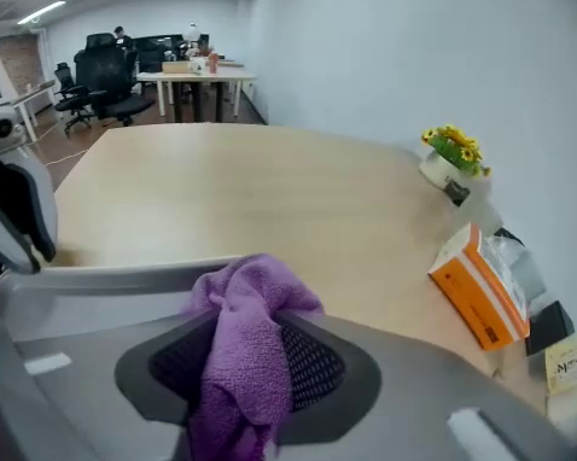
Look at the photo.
[request] Checking: how far is point (344, 331) from the cloth at (249, 367)?
1) 2.7 centimetres 2) 1.6 centimetres 3) 4.7 centimetres 4) 0.9 centimetres
[reply] 3)
[request] Tell me which of point (238, 117) and point (344, 331) is more distant from the lens.
1) point (344, 331) 2) point (238, 117)
[reply] 2)
[request] what depth is the cloth at (249, 367) at
1) 3.6 centimetres 2) 7.3 centimetres 3) 1.8 centimetres 4) 0.9 centimetres
[reply] 2)
[request] whats closer to the camera point (270, 59) or point (242, 184)
1) point (242, 184) 2) point (270, 59)
[reply] 1)
[request] What's the straight distance from point (270, 59) over to point (260, 83)?
1) 30.7 centimetres 2) 17.8 centimetres 3) 92.1 centimetres 4) 53.2 centimetres
[reply] 4)
[request] please estimate depth for point (353, 285)
1) 18.6 centimetres 2) 171.3 centimetres 3) 38.9 centimetres 4) 81.7 centimetres
[reply] 1)
[request] Taking depth into account, what's the distance between point (238, 117) and point (353, 285)?
1) 289.6 centimetres 2) 193.6 centimetres
[reply] 1)
[request] Taking depth into account, what's the distance between point (242, 184) and point (135, 174)?
1) 56.2 centimetres 2) 15.7 centimetres 3) 8.3 centimetres 4) 29.7 centimetres
[reply] 2)
